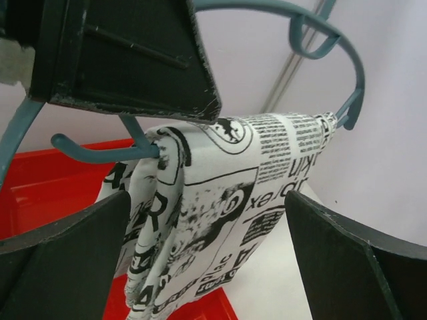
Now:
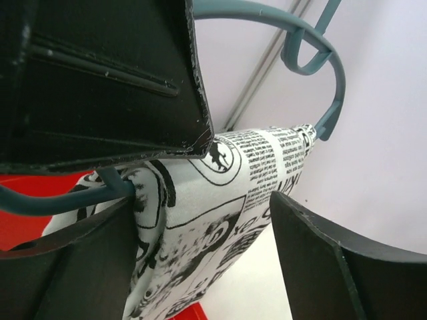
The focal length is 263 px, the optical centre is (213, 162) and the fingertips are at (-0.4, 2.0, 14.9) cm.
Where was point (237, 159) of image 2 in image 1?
[248, 134]
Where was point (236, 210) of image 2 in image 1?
[250, 180]
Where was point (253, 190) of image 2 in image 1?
[265, 163]
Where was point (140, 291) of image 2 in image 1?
[168, 248]
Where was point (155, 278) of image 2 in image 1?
[178, 233]
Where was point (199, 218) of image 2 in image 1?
[213, 180]
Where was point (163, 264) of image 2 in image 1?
[184, 219]
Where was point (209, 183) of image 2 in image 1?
[222, 150]
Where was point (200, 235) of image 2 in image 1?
[216, 198]
